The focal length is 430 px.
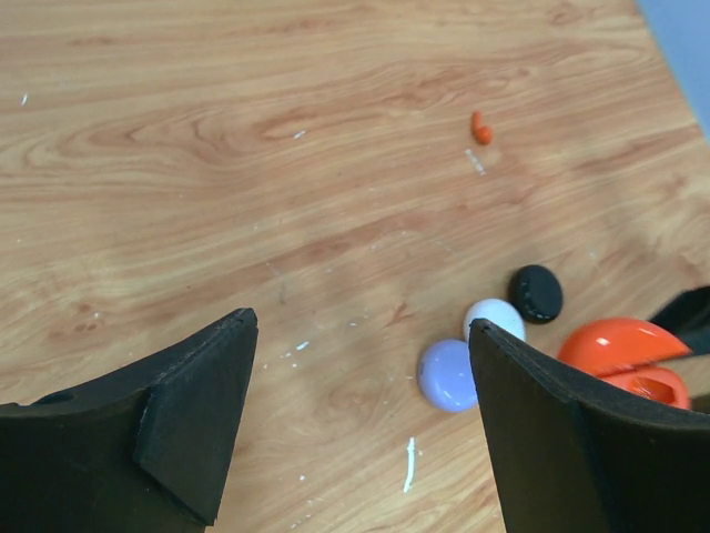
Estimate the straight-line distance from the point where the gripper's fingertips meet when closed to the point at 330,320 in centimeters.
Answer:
14.3

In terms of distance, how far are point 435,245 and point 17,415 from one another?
11.97 inches

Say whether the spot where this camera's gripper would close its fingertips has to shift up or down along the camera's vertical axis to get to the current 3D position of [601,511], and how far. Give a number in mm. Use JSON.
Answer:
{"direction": "down", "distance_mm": 19}

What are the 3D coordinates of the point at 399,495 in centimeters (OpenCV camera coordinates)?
(2.5, 14.6, 27.9)

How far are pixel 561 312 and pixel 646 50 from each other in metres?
0.399

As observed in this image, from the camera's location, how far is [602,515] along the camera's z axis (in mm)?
66

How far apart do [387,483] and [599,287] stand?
26.6cm

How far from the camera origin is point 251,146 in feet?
0.982

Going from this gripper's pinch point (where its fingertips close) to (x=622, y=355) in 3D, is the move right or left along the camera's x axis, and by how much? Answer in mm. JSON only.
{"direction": "right", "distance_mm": 90}

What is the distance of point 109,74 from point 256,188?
0.379 ft

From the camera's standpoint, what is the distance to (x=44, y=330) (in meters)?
0.227

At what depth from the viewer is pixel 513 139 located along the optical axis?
0.402 m

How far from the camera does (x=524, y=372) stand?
0.096 m

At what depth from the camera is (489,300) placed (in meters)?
0.326

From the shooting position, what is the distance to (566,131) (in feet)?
1.428

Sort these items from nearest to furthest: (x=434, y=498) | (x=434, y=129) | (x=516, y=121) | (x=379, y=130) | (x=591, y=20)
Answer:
(x=434, y=498)
(x=379, y=130)
(x=434, y=129)
(x=516, y=121)
(x=591, y=20)

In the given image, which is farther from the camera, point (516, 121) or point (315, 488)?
point (516, 121)

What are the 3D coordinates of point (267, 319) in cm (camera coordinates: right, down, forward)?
(-5.9, 3.1, 27.4)

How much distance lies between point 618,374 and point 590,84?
43.4 cm

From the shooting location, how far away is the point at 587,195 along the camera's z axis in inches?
16.66

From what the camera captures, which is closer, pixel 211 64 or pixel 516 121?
pixel 211 64

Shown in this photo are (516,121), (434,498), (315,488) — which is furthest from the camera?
(516,121)

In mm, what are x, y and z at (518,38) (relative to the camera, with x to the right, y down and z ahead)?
(162, -240, 444)

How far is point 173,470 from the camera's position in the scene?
89mm

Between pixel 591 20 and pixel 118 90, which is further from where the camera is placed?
pixel 591 20

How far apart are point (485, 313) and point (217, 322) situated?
0.754 feet

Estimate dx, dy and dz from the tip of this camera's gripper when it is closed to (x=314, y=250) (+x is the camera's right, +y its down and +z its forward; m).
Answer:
(-0.032, -0.032, 0.149)
